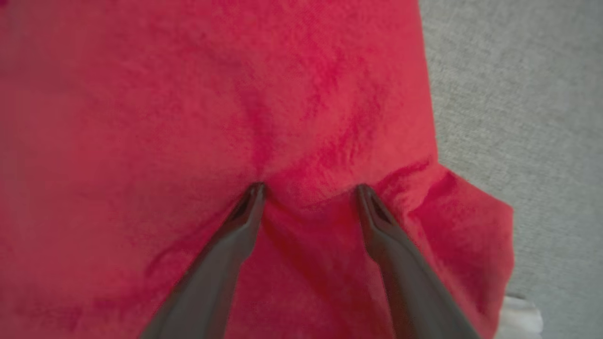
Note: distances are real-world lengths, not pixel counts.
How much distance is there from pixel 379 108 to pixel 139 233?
0.114m

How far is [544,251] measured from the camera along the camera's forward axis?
0.113 m

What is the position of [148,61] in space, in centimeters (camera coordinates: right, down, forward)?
(-5.4, -3.8, 8.0)

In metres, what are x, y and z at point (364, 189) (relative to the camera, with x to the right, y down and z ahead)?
(0.026, 0.009, 0.096)

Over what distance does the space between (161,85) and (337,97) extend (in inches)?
2.55

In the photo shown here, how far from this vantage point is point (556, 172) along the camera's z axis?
100mm

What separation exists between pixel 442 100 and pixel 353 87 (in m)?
0.036

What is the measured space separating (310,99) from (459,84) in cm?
5.8

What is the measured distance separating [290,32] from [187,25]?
3.5 cm

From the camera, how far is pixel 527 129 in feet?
0.307

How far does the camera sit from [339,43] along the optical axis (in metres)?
0.082

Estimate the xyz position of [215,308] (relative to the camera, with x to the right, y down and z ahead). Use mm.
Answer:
(-23, 37, 61)

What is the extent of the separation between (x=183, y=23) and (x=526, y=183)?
0.506 ft

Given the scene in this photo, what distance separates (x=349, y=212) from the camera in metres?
0.100

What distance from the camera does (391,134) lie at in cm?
9.0

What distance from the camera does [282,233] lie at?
101 millimetres

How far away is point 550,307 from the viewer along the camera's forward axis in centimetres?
12.6

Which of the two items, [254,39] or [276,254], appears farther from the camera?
[276,254]

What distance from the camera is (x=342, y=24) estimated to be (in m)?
0.080
